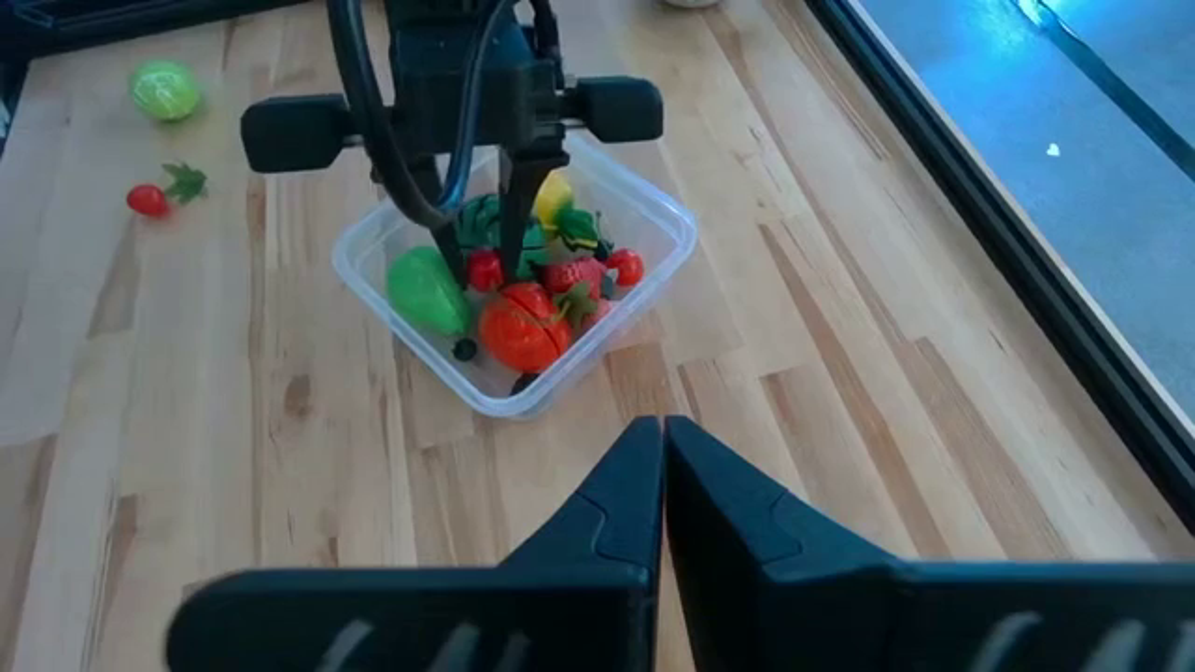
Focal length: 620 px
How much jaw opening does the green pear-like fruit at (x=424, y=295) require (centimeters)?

4.1 centimetres

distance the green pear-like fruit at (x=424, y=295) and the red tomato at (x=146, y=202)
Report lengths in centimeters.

25.8 centimetres

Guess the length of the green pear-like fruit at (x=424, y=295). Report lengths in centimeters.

6.0 centimetres

